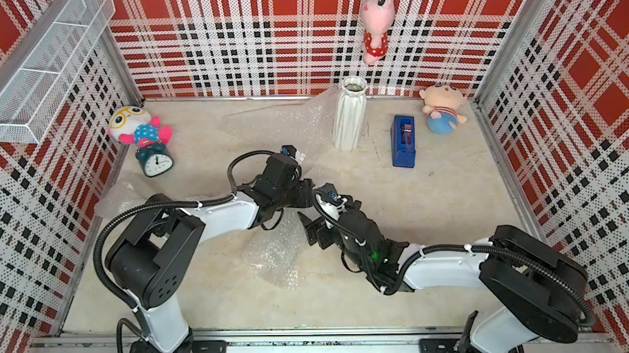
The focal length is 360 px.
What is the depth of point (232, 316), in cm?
81.4
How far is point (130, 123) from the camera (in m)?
1.078
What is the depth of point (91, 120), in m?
1.011
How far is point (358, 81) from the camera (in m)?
0.962
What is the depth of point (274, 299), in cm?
83.4
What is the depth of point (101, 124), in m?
1.067
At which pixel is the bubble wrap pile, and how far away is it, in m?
(307, 126), 1.101 m
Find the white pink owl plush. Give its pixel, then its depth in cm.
(131, 125), 107.9 cm
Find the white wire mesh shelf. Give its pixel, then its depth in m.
(35, 92), 0.729 m
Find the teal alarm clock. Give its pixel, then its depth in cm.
(155, 159), 101.7 cm
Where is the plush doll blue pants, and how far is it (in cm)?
(443, 105), 113.8 cm
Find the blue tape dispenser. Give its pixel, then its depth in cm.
(404, 153), 102.2 cm
